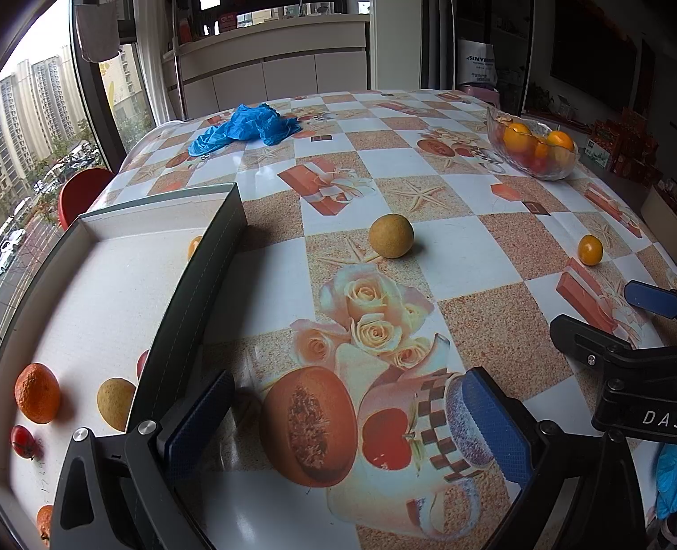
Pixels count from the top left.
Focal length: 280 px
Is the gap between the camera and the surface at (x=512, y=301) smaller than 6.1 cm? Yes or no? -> no
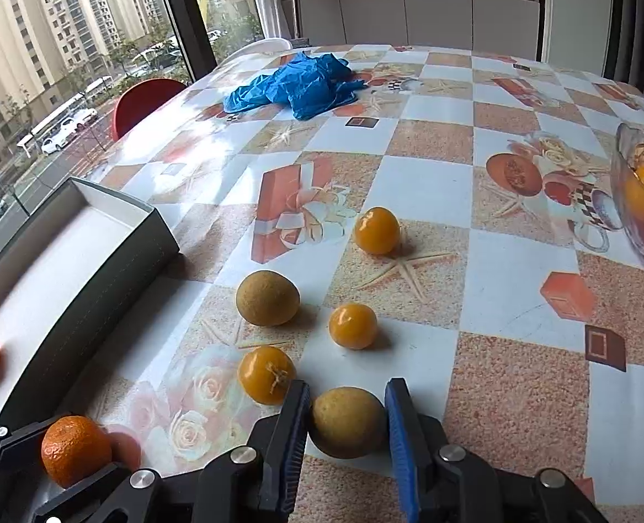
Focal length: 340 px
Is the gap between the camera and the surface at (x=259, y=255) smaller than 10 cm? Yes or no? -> no
